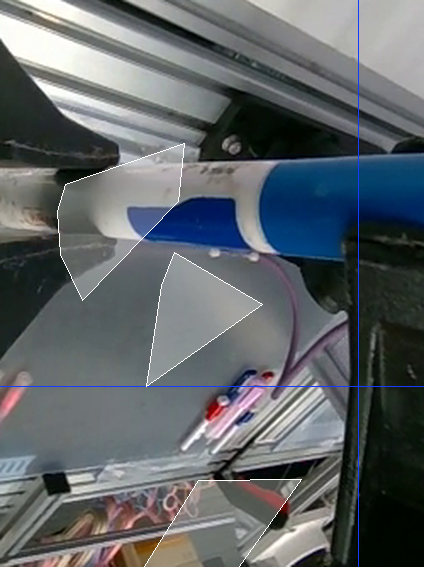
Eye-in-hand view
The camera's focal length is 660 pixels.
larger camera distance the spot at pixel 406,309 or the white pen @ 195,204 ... the white pen @ 195,204
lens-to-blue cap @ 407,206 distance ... 8 centimetres
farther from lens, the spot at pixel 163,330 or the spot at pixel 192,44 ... the spot at pixel 163,330
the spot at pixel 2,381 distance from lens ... 57 centimetres
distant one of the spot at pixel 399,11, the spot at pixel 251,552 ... the spot at pixel 251,552
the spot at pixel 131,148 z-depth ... 44 centimetres
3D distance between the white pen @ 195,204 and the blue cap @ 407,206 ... 4 centimetres
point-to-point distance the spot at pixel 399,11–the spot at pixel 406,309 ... 44 centimetres
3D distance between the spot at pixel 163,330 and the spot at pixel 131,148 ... 24 centimetres
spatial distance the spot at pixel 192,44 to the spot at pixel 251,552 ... 125 centimetres
